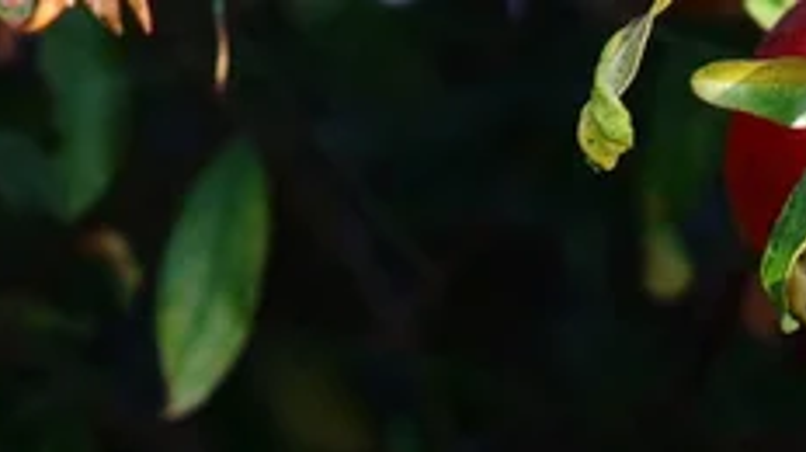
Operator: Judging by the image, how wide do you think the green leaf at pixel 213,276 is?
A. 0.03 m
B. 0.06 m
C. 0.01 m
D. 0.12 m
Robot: A. 0.03 m
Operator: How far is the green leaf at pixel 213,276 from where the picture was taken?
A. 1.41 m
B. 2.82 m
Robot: A. 1.41 m
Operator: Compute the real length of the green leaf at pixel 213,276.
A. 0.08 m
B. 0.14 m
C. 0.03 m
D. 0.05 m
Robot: A. 0.08 m
